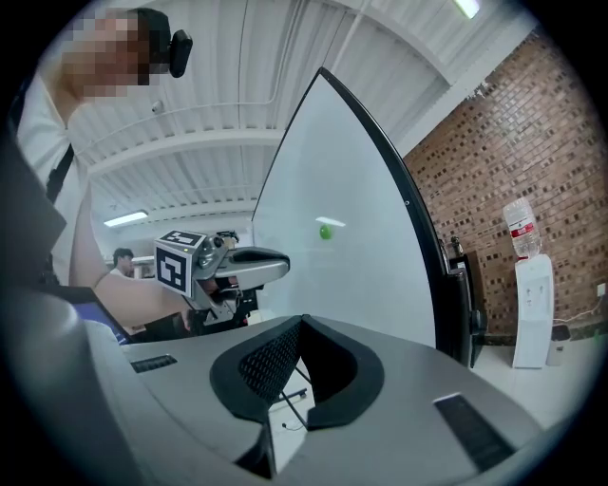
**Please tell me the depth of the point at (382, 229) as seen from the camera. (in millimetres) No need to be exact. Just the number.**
223

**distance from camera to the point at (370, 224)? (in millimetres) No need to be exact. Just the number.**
242

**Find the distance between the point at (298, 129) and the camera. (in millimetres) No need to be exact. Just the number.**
465

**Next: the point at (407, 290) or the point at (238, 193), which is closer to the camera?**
point at (407, 290)

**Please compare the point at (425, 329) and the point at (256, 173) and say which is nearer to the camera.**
point at (425, 329)

